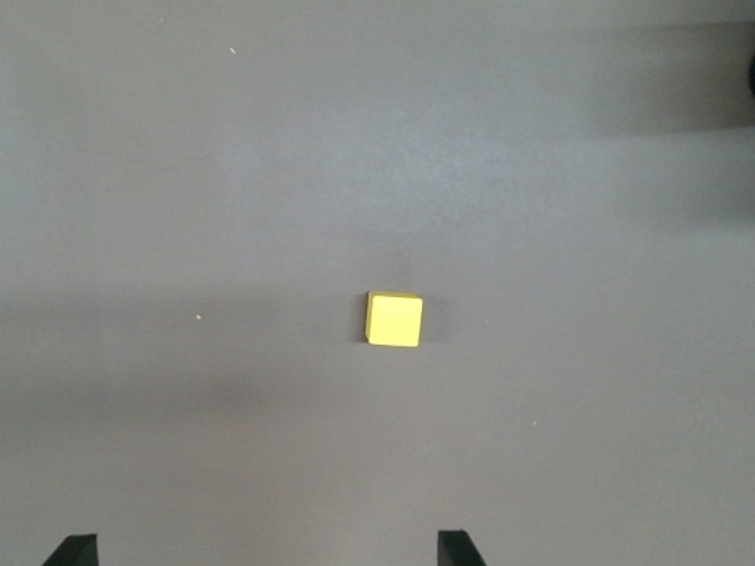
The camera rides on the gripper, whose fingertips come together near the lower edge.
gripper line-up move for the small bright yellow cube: Right: 0.10 metres; up: 0.03 metres.
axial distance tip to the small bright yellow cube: 0.42 metres.
